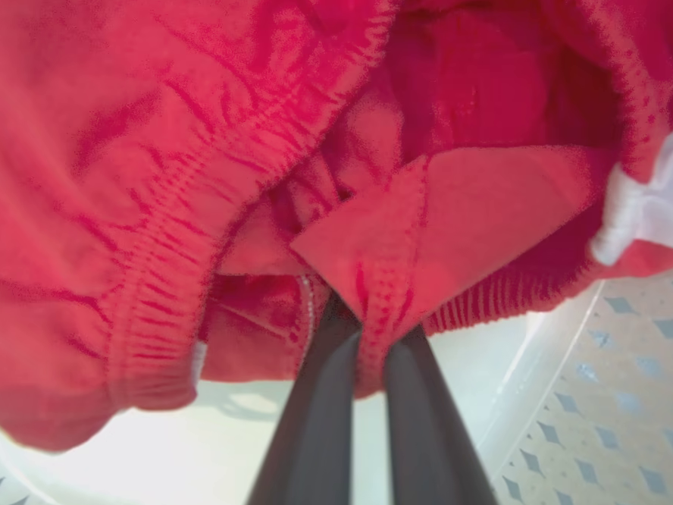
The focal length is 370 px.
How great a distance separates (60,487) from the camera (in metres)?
0.149

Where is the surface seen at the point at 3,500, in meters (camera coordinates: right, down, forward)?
(-0.118, 0.088, 0.138)

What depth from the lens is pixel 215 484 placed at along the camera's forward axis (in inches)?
6.41

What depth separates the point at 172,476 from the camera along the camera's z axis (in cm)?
16.2

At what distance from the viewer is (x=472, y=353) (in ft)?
0.429

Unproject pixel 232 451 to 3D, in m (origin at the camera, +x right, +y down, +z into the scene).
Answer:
(-0.042, 0.082, 0.158)

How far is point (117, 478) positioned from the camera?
158mm

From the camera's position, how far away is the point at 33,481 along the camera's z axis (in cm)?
14.6

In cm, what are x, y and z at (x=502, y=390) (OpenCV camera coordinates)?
(6.1, 5.1, 13.0)

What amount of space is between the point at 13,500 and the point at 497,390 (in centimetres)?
17.9

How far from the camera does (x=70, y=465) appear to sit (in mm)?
153

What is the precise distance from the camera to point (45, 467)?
15.0 cm

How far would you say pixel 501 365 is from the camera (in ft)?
0.424
